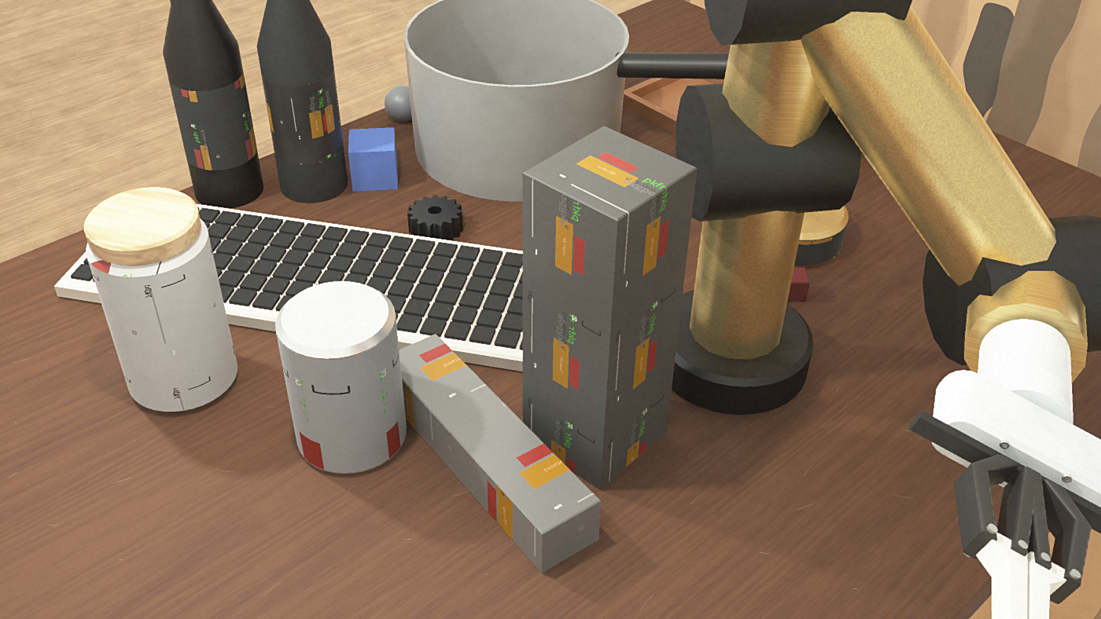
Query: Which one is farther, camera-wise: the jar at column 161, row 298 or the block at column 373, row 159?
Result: The block
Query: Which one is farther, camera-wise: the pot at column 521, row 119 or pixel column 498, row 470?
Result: The pot at column 521, row 119
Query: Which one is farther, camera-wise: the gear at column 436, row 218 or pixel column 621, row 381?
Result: The gear at column 436, row 218
